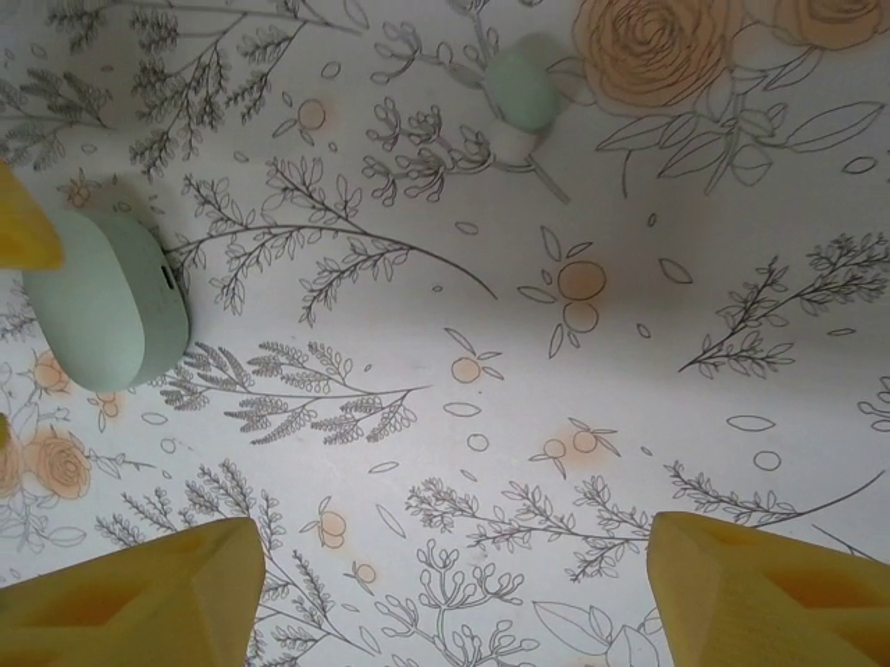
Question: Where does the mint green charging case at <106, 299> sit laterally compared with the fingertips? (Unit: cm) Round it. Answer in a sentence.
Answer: The left/right displacement of the mint green charging case at <106, 299> relative to the tool tip is 11 centimeters left.

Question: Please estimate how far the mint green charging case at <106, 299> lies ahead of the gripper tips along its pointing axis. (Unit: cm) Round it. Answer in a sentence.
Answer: The forward distance from the fingertips along the approach axis to the mint green charging case at <106, 299> is 9 centimeters.

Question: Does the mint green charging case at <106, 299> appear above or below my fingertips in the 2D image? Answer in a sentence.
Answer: The mint green charging case at <106, 299> appears above the fingertips in the 2D image.

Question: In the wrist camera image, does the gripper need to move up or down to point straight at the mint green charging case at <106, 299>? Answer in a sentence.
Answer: To point right at the mint green charging case at <106, 299>, the image-frame shift for the gripper is up.

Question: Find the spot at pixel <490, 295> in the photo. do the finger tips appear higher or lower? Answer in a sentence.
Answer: In the photo, the finger tips appear lower than the spot at pixel <490, 295>.

